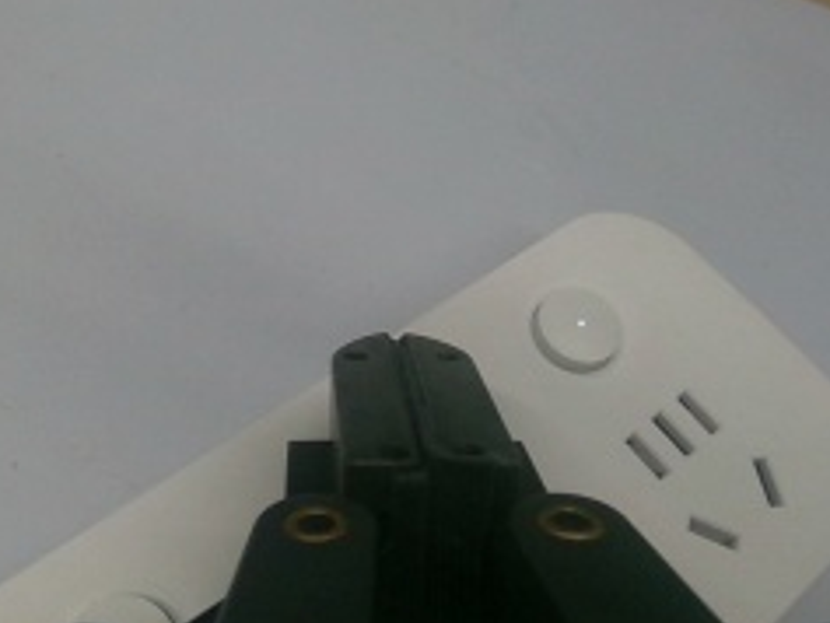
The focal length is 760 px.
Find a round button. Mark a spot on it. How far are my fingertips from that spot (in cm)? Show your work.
Where the fingertips would meet: pixel (370, 411), depth ≈ 11.2 cm
Round button: pixel (576, 327), depth ≈ 12.3 cm
Ahead = object depth - fingertip depth = 12.3 - 11.2 = 1.1 cm
Right of the fingertips ≈ 3.4 cm
Down from the fingertips ≈ -1.3 cm
Distance = √(ahead² + right² + down²) = √(1.1² + 3.4² + (-1.3)²) = 3.8 cm
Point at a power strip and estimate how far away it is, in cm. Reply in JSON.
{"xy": [674, 414], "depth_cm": 12.0}
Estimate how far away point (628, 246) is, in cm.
13.4
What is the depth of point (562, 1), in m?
0.206
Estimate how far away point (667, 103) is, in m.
0.194
